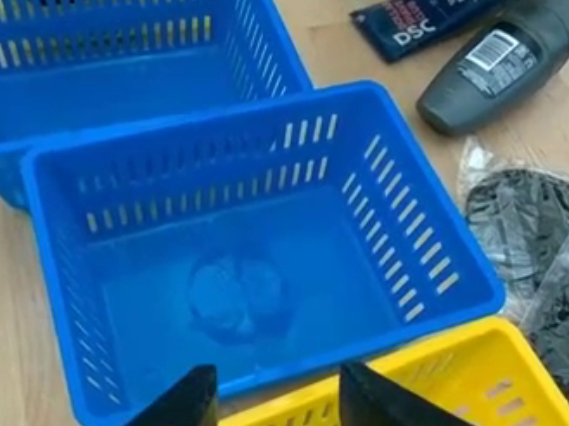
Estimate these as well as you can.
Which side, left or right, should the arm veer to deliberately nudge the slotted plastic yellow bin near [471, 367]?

right

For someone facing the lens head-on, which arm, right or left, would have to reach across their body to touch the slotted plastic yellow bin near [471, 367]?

right

